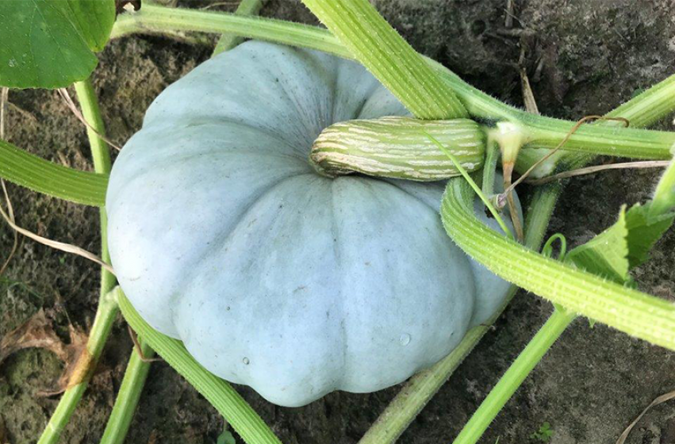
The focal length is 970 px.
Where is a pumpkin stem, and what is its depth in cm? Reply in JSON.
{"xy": [398, 147], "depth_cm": 60.0}
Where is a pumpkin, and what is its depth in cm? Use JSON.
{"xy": [284, 235], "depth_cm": 58.1}
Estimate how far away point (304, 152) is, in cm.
66.0
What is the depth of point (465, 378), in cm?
73.1
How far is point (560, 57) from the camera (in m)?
0.723
